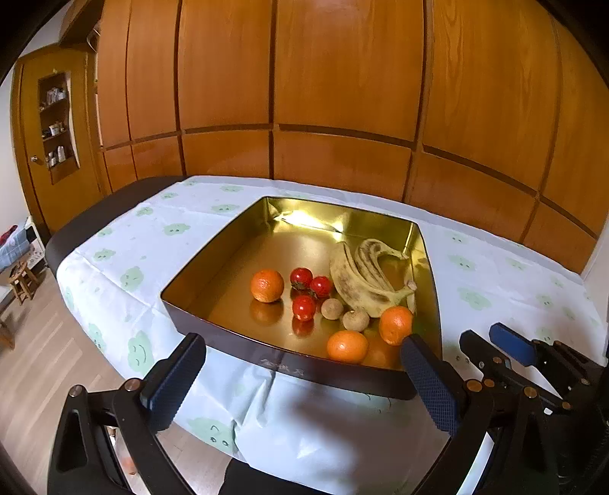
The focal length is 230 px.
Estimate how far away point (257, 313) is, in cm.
26.6
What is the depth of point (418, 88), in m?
0.369
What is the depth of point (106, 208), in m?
0.540
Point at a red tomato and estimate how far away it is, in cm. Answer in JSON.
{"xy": [303, 306], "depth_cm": 24.8}
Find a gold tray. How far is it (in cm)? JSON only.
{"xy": [282, 234], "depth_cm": 40.0}
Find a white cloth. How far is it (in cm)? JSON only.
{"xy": [326, 439], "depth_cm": 15.9}
